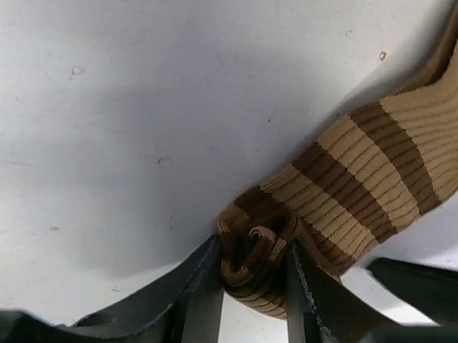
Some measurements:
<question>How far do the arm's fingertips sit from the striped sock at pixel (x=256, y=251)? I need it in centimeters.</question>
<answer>0.7 centimeters</answer>
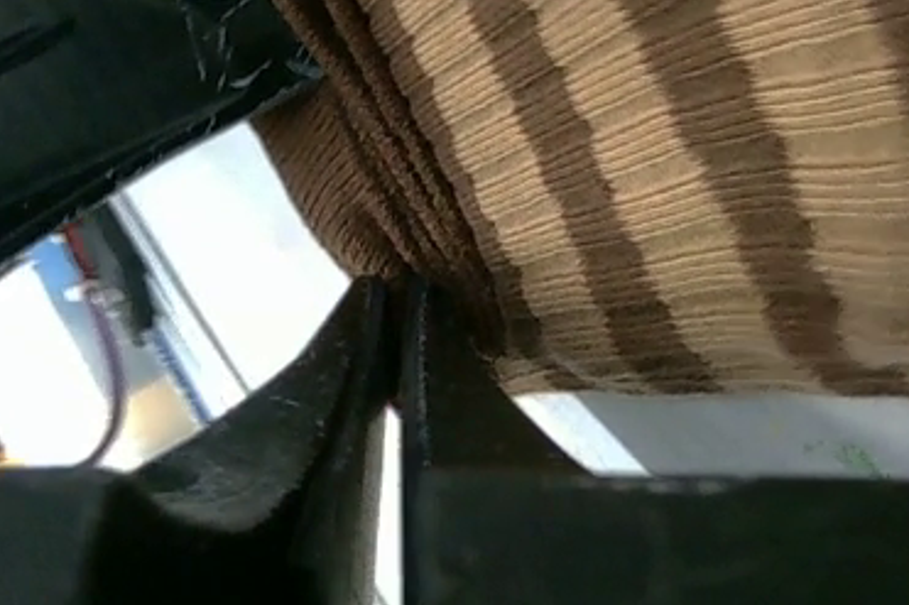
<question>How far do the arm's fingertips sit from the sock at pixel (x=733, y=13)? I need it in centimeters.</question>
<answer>8.5 centimeters</answer>
